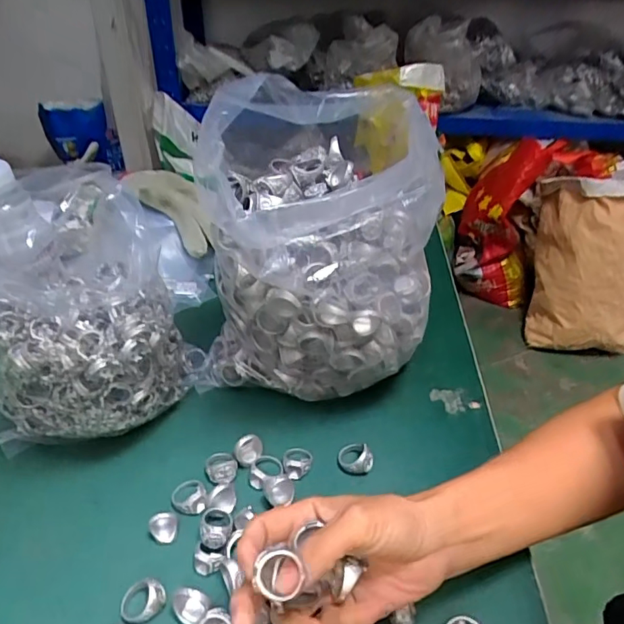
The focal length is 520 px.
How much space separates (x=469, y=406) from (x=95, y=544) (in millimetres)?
334

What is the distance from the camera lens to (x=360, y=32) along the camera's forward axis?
1591mm

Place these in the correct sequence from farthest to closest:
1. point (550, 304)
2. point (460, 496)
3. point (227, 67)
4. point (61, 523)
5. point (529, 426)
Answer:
point (227, 67)
point (550, 304)
point (529, 426)
point (61, 523)
point (460, 496)

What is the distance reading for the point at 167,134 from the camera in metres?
1.774

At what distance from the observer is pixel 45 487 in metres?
0.417

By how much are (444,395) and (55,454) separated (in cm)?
35.0

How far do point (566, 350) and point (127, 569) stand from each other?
1.572m

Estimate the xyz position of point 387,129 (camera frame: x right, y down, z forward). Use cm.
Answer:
(6.9, -16.9, 47.7)

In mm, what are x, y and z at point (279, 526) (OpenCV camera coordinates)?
(-18, 123, 297)

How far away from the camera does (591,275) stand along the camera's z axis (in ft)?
4.950

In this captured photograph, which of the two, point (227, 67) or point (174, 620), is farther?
point (227, 67)

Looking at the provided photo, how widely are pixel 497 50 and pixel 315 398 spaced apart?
1.641 metres

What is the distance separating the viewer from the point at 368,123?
468mm

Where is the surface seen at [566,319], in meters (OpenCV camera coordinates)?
(0.779, 0.022, 1.584)

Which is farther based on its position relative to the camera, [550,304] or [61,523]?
[550,304]

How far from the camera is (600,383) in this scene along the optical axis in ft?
5.080

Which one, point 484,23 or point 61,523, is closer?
point 61,523

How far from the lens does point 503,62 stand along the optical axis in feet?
5.613

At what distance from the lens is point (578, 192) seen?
151.1 cm

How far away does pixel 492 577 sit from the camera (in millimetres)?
361

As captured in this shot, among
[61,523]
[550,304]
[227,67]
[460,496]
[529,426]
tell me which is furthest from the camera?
[227,67]

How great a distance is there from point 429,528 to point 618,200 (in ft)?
4.907

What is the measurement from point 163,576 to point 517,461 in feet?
0.843
